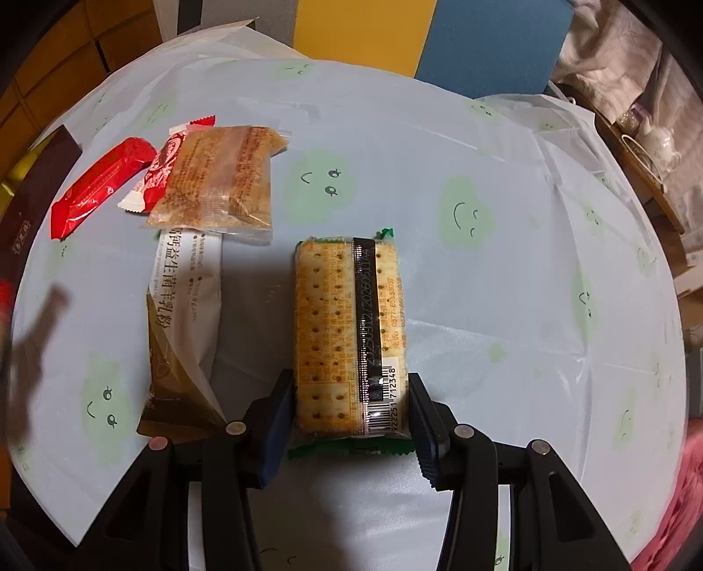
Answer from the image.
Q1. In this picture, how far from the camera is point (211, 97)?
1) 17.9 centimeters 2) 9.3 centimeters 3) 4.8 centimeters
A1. 1

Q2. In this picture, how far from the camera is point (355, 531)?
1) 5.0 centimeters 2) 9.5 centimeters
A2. 2

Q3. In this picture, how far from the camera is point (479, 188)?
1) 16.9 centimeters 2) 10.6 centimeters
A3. 1

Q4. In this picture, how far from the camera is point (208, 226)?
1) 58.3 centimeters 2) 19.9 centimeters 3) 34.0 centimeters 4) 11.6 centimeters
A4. 4

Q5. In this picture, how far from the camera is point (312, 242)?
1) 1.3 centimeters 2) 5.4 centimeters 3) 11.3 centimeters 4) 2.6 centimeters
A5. 3

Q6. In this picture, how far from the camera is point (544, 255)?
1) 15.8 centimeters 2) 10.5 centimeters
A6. 1

